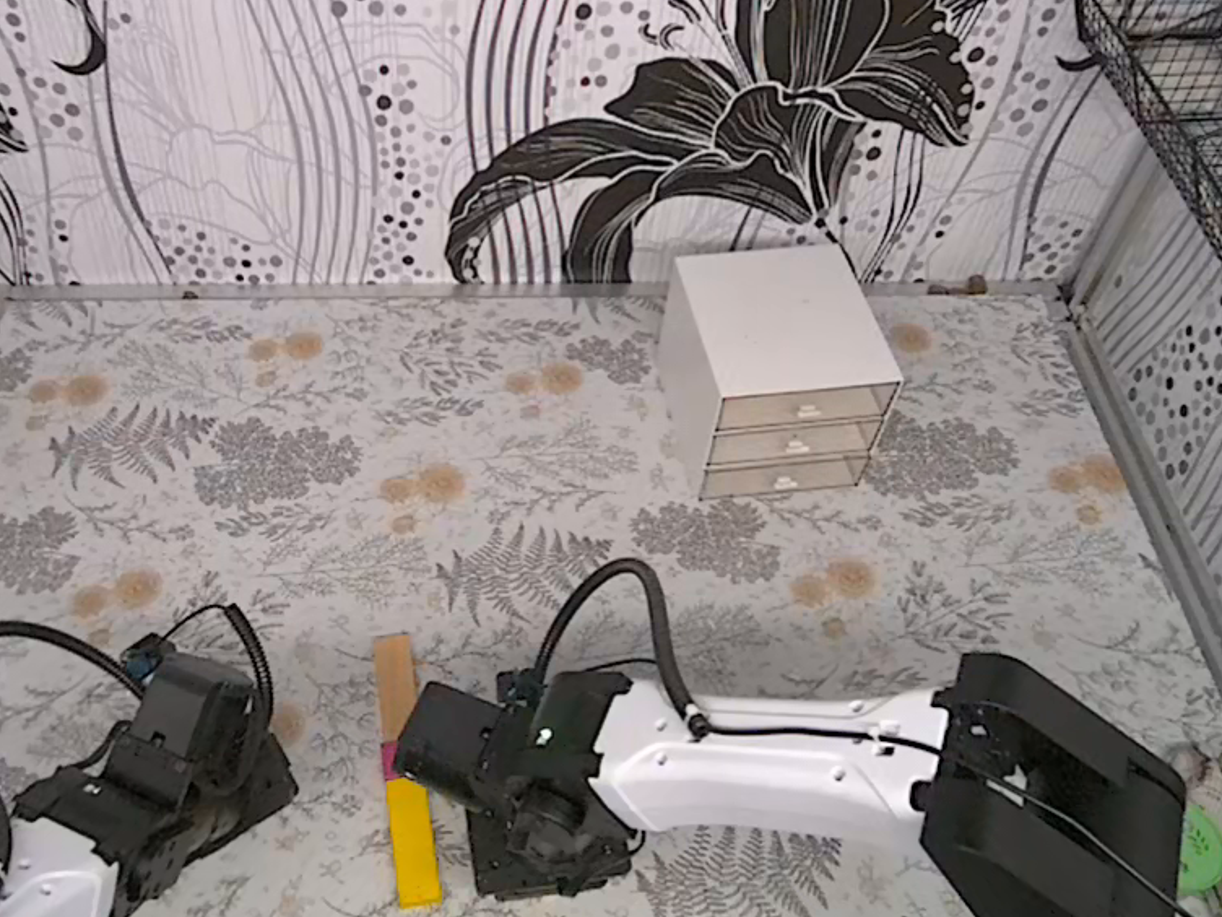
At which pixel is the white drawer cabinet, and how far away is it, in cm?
(780, 369), 98.1 cm
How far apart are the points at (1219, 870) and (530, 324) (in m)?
0.72
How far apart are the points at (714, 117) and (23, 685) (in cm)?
79.3
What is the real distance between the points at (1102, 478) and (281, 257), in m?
0.82
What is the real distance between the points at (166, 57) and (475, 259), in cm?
36.9
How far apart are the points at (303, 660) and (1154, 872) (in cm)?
63.9
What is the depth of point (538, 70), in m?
1.08
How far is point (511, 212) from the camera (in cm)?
120.4
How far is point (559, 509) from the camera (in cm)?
106.7
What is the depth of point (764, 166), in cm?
116.7
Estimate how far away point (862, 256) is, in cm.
124.8
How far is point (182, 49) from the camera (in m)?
1.06
